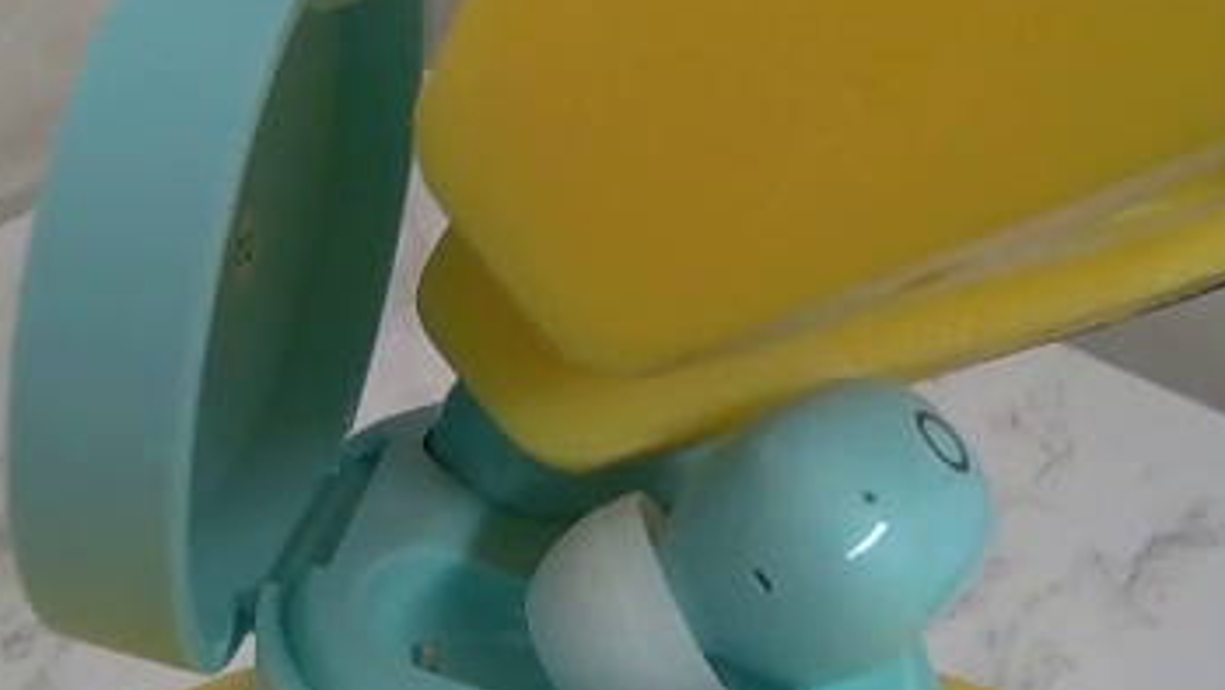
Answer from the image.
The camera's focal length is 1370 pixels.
If the camera were level and pointing due south, would the teal earbud @ (820, 544) be toward the east or west?
west
Is it false that the teal earbud @ (820, 544) sits left of the photo's centre?
yes
